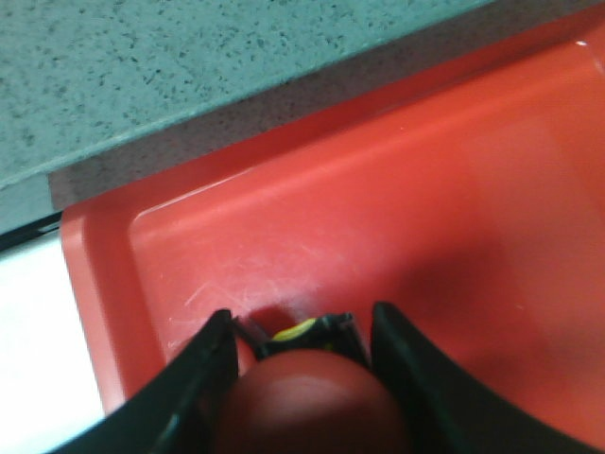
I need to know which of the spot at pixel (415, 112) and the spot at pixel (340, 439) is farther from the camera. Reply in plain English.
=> The spot at pixel (415, 112), I'd say.
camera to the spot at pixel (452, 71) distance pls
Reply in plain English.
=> It's 0.236 metres away.
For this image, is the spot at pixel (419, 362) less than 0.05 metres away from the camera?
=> no
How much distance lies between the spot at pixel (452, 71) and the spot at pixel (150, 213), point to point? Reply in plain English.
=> Estimated: 0.181 metres.
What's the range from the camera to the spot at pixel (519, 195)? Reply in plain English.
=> Looks like 0.252 metres.
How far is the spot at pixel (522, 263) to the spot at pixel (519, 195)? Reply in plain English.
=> ~0.037 metres
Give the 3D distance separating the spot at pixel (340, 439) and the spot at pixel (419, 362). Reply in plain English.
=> ~0.019 metres
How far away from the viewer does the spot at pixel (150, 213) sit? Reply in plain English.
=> Close to 0.271 metres.
